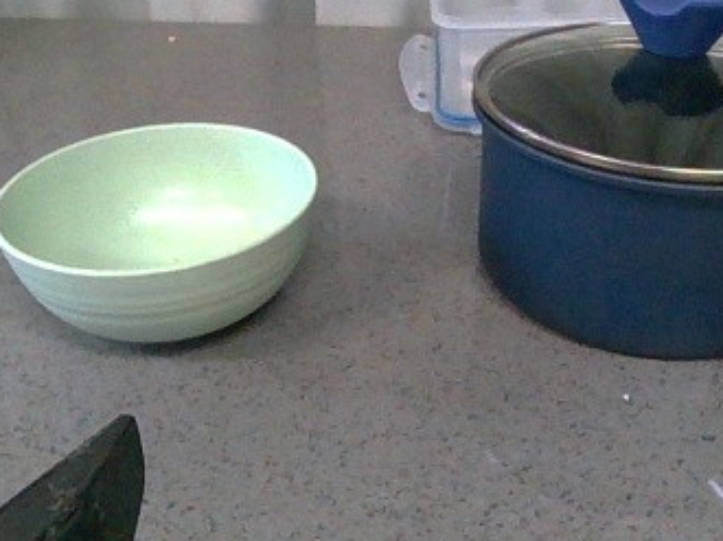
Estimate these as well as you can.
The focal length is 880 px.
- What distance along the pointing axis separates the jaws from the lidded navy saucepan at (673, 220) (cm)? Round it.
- 20 centimetres.
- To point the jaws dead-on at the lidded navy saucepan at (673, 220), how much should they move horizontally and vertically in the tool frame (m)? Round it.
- 0.09 metres to the right, then 0.08 metres down.
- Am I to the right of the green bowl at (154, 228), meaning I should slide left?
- Yes.
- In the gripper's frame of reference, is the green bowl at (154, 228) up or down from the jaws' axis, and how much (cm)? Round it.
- 13 centimetres down.
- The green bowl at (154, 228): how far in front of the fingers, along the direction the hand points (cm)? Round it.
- 29 centimetres.
